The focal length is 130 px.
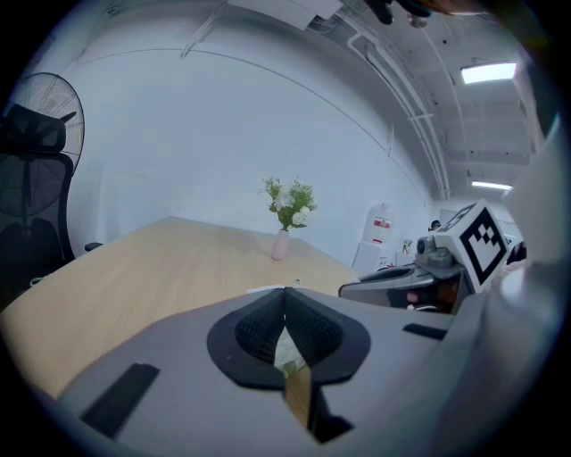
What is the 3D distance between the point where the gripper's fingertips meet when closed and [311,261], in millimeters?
532

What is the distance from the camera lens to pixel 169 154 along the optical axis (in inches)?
25.73

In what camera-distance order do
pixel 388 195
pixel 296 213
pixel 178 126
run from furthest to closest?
pixel 388 195, pixel 178 126, pixel 296 213

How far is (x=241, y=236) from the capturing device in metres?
0.75

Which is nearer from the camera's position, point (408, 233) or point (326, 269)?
point (326, 269)

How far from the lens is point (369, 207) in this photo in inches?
57.59

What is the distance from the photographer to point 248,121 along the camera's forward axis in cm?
80.4

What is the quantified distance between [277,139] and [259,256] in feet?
2.84

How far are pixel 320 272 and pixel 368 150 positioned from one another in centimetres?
157.5

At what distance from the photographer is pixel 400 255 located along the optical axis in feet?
6.73

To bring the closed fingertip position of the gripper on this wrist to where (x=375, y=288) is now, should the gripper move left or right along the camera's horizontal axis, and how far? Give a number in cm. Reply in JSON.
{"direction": "right", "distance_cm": 8.2}

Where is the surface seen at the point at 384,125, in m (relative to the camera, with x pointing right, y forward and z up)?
(1.450, 1.408, 1.457)

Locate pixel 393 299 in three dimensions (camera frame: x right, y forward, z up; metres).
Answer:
(0.104, 0.098, -0.070)

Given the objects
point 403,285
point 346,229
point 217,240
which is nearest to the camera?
point 403,285

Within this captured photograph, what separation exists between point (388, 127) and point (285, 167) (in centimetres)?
192.8

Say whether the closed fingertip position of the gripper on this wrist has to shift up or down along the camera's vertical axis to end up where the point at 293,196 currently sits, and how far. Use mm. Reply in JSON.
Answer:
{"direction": "up", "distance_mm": 151}

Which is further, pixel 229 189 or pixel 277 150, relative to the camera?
pixel 277 150

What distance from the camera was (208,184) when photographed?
79.6 centimetres

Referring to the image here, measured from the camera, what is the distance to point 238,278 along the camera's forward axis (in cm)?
33.0

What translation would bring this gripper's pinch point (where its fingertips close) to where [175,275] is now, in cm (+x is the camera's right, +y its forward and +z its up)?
(-26.0, 13.9, -6.1)

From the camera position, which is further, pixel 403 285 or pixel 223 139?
pixel 223 139

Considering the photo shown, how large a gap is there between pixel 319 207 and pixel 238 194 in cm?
69.1

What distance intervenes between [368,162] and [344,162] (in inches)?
16.20

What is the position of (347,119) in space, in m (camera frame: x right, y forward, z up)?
(0.662, 1.127, 1.129)

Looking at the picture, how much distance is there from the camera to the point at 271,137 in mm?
893

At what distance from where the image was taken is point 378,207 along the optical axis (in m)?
1.38

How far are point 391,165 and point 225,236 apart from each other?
7.416ft
